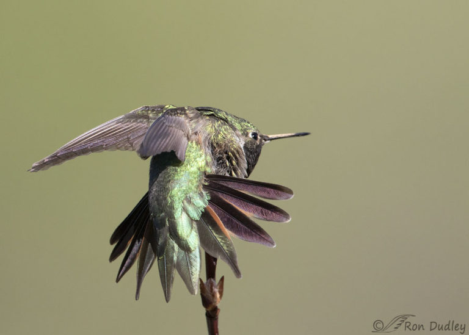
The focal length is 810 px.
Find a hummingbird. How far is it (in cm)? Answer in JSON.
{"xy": [185, 188], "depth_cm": 28.5}
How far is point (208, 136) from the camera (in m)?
0.30
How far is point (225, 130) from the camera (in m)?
0.31
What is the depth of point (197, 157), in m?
0.30
